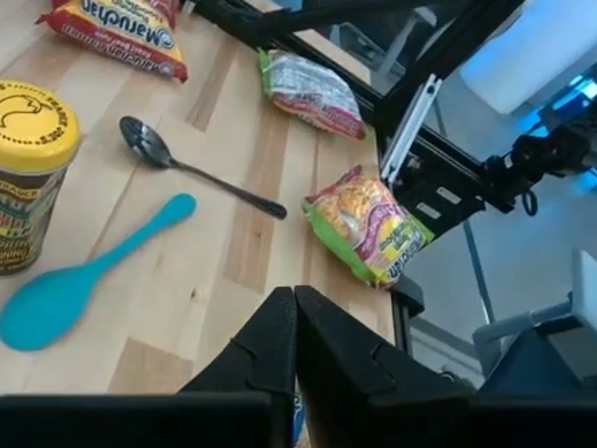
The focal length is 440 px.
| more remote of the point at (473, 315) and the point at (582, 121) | the point at (473, 315) |
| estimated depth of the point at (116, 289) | 0.28 meters |
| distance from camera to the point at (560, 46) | 3.63 meters |
